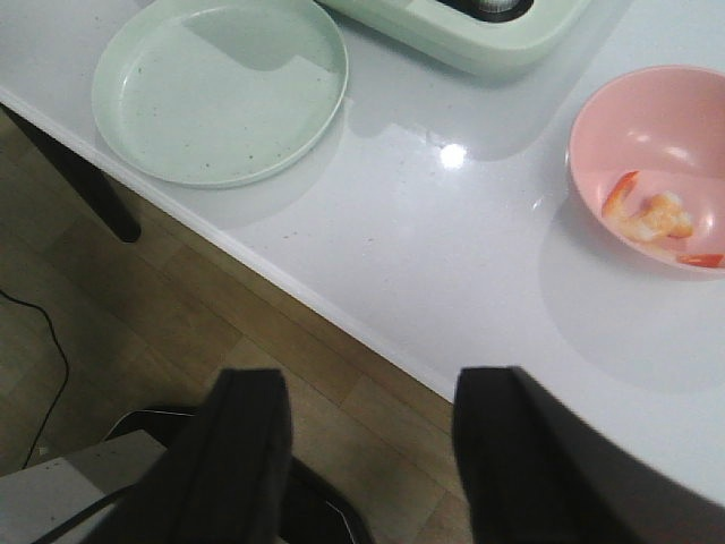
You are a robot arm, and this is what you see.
The surface at (68, 270) has a depth from the camera of 1251 millimetres.
The surface at (187, 28) has a depth from the camera of 444 millimetres.
The surface at (492, 298) has a depth from the camera of 346 millimetres.
The surface at (372, 268) has a depth from the camera of 359 millimetres.
The surface at (522, 49) has a depth from the camera of 350 millimetres.
